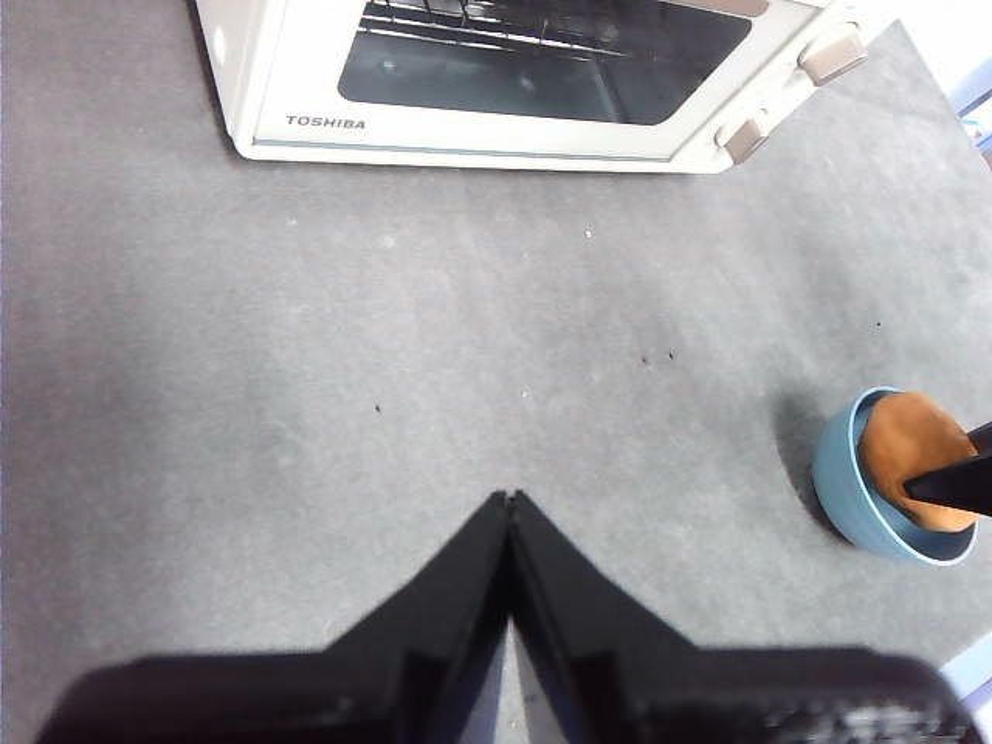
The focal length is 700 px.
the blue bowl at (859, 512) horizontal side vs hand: Right
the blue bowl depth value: 17.3 in
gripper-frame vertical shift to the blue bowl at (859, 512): Down by 6.5 in
